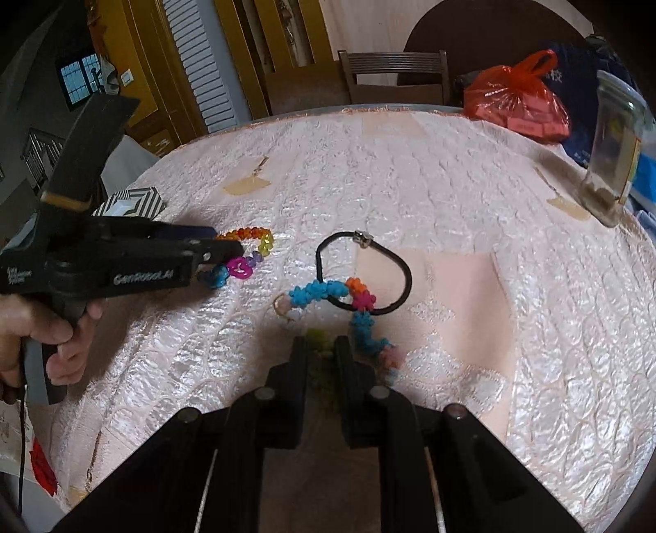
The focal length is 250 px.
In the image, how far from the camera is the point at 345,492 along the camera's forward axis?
8.0 centimetres

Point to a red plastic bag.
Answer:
(517,102)

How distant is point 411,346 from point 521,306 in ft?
0.26

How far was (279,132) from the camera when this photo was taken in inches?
16.51

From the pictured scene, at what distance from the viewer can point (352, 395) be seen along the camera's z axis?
0.07 m

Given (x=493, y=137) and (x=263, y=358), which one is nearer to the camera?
(x=263, y=358)

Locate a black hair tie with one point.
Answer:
(403, 278)

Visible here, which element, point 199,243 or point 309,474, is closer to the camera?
point 309,474

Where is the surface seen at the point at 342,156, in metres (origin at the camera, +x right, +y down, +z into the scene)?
(0.032, -0.154, 0.284)

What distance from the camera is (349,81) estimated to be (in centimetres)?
68.1

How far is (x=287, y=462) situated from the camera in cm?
9.4

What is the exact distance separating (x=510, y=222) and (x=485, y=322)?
10.9cm

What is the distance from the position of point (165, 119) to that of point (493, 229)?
4.606 feet

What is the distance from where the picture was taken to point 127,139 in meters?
0.70

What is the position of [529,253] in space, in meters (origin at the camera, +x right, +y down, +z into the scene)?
(0.158, -0.020, 0.136)

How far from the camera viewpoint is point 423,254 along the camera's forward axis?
6.18 inches

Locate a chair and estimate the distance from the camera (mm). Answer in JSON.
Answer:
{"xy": [394, 78], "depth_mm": 771}

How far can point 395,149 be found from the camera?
10.84 inches

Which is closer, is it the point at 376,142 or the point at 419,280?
the point at 419,280

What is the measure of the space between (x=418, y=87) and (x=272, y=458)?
100.8cm

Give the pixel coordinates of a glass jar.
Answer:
[616,151]

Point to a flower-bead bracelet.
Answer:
(328, 291)
